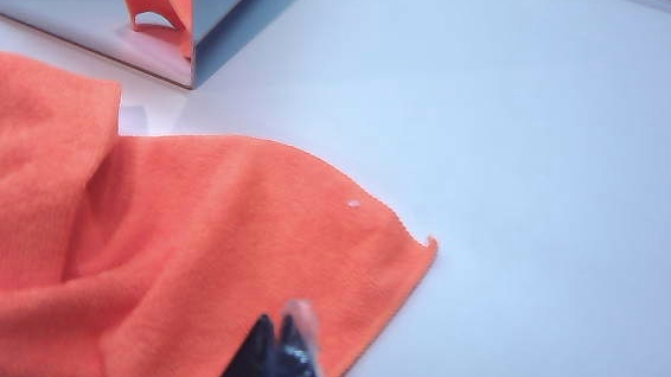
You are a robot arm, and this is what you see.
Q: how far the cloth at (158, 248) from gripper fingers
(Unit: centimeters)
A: 19.1 cm.
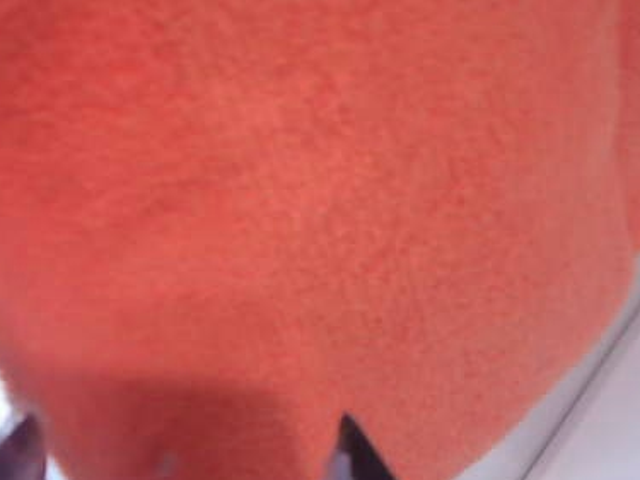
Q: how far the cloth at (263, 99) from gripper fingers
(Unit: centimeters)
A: 4.4 cm.
